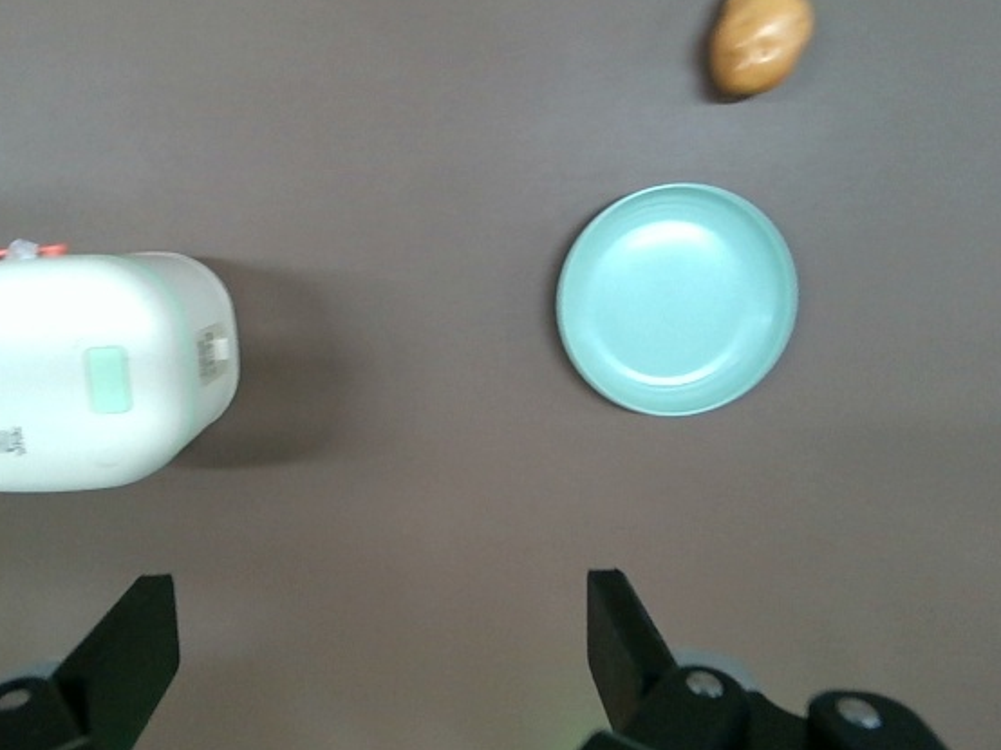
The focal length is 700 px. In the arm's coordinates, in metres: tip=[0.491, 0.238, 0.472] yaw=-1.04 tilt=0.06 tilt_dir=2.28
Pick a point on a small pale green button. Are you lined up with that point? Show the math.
Small pale green button: pixel (109, 385)
Where the gripper would land: (456, 310)
Gap right in the picture ≈ -0.223 m
Gap up in the picture ≈ -0.024 m
Picture right, in the arm's axes = (cos(yaw), sin(yaw)) = (cos(-1.04), sin(-1.04)) = (0.506, -0.862)
Picture up, in the arm's axes = (-sin(yaw), cos(yaw)) = (0.862, 0.506)
Move = gap right × picture right + gap up × picture up = -0.223 × (0.506, -0.862) + (-0.024) × (0.862, 0.506) = (-0.134, 0.180) m
Goal = tip + move = (0.491, 0.238) + (-0.134, 0.180) = (0.357, 0.418) m
Length of the move = √((-0.134)² + 0.180²) = 0.224 m
Lined up (within 0.02 m)? 0.224 ≥ 0.02, so no
